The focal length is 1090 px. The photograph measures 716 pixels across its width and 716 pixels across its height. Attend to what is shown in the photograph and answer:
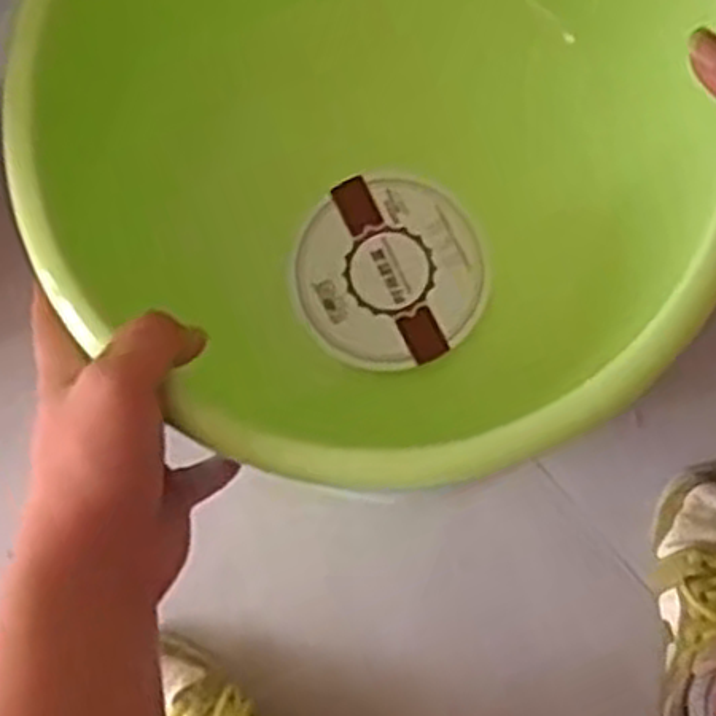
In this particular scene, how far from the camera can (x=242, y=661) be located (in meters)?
0.90

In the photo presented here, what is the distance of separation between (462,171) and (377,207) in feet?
0.15

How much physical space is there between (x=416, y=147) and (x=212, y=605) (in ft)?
1.60

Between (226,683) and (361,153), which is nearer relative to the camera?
(361,153)

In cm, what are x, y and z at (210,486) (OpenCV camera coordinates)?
(-6.7, 5.8, 50.2)

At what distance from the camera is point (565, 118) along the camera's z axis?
526mm

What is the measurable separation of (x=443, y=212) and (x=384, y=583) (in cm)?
44.3

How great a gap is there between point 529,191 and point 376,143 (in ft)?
0.26

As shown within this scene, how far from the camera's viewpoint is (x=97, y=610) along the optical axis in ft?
1.23

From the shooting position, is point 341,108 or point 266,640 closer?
point 341,108

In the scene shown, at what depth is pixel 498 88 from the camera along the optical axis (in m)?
0.53

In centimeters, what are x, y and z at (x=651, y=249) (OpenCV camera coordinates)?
(14.2, -5.3, 52.0)

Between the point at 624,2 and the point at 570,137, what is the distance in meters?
0.07

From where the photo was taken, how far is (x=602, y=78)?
0.51m

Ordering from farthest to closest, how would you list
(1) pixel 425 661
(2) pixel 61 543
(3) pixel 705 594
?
(1) pixel 425 661
(3) pixel 705 594
(2) pixel 61 543

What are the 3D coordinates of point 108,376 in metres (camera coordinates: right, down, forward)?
(-0.090, 0.006, 0.400)

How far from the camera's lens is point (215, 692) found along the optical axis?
85.4 cm

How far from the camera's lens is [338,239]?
546 mm

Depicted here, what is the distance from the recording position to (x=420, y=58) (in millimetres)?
531

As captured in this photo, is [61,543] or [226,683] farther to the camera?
[226,683]

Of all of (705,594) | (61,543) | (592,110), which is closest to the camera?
(61,543)

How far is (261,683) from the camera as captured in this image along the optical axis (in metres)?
0.90

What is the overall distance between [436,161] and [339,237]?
6.2 centimetres
